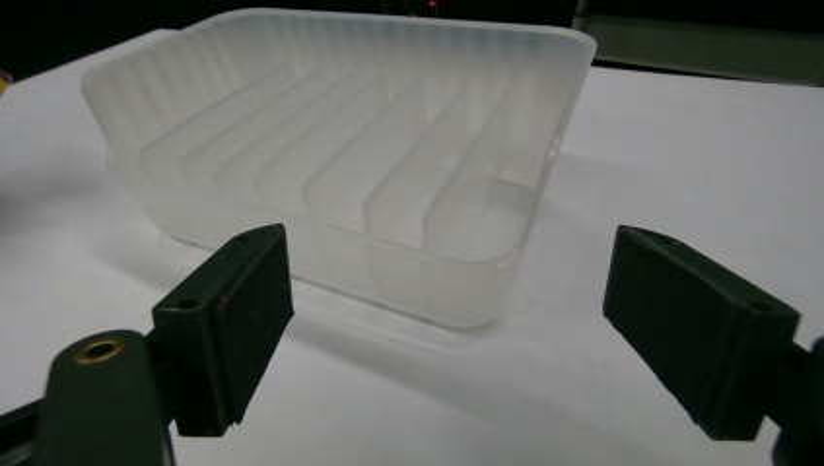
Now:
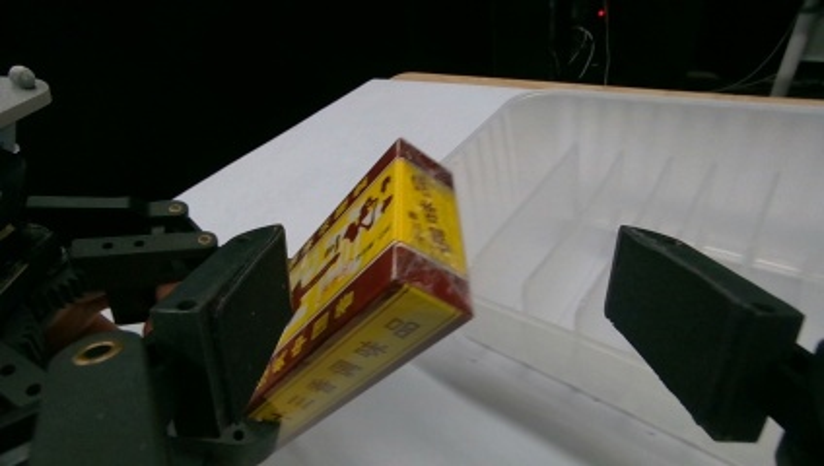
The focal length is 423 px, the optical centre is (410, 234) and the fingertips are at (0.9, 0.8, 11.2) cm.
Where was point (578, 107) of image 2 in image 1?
[277, 25]
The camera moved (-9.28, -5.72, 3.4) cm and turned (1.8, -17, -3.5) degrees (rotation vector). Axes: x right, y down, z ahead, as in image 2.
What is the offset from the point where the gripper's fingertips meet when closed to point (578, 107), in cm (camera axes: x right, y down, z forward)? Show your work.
In image 1: (277, 25)
Lens distortion: small
With the camera's turn undone = (277, 25) rotated by (-1.8, 17, 3.5) degrees = (419, 46)
Shift in x = 419 − 578 = -159 px
Pixels from centre = 419 − 410 = 9 px
Depth = (focal length × move right − pixels from centre × move ahead) ÷ shift = (423 × (-9.28) − 9 × 3.4) ÷ (-159) = (-3925.44 − 30.6) ÷ (-159) = -3956.04 ÷ (-159) = 24.9 cm
Right of the camera = (x − centre x) × depth ÷ focal length = (578 − 410) × 24.9 ÷ 423 = 9.9 cm
Down from the camera = (y − centre y) × depth ÷ focal length = (107 − 234) × 24.9 ÷ 423 = -7.5 cm
From the fingertips = (right, down, depth) − fingertips = (9.9, -7.5, 24.9) − (0.9, 0.8, 11.2) = (9.0, -8.3, 13.7) cm
Would closing now pinch that exact spot? no
